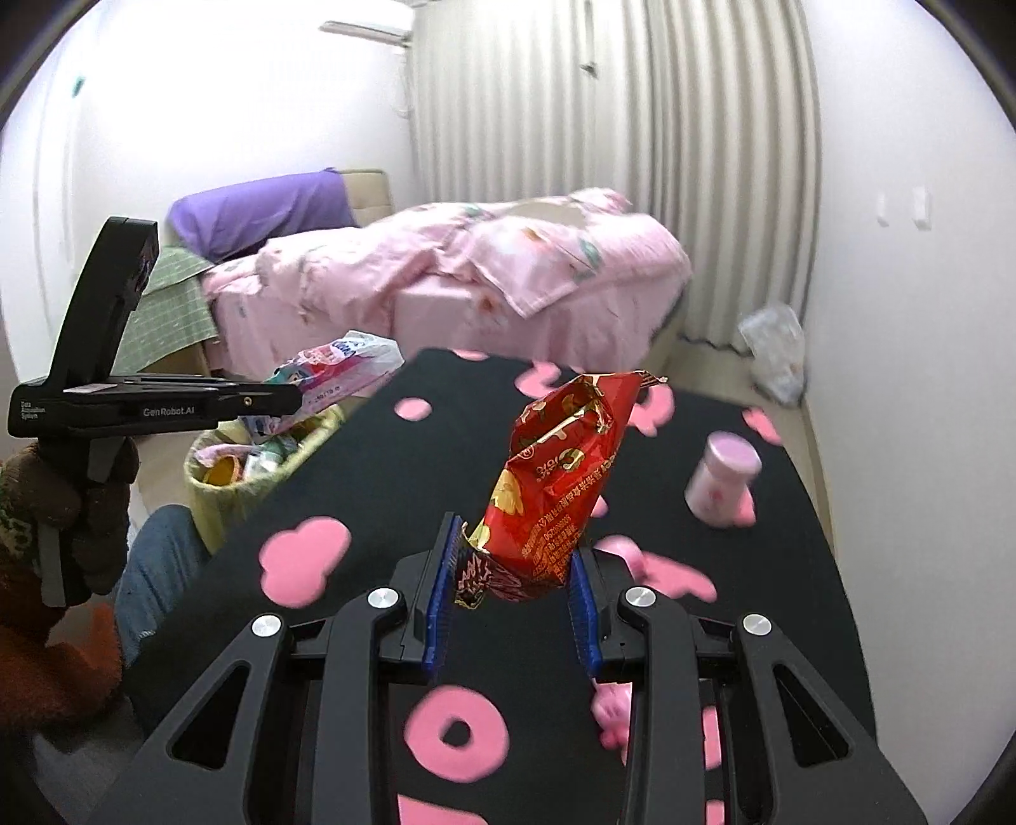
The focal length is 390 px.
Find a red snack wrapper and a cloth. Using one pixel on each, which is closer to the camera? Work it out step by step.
Red snack wrapper: pixel (566, 436), depth ≈ 10.1 cm
Cloth: pixel (389, 474), depth ≈ 35.2 cm
Compare the depths: 10.1 < 35.2
Closer: red snack wrapper
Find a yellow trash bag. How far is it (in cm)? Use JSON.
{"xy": [216, 508], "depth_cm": 34.1}
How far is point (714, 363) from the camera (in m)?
1.872
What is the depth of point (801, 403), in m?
1.463
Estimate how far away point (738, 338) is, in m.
1.974
